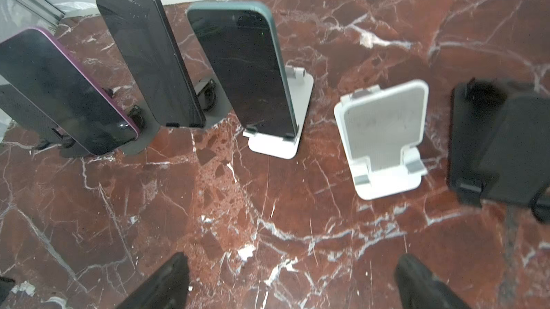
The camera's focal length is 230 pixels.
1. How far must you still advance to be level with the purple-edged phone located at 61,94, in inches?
7.6in
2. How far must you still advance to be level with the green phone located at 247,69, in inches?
5.5in
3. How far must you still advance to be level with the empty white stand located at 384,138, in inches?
4.4in
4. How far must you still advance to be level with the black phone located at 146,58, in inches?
7.8in
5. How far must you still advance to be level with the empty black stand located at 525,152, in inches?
3.3in
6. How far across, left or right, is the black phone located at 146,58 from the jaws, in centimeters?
left: 16.2cm
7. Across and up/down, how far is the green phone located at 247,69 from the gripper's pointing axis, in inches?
left: 1.6in; up: 1.7in
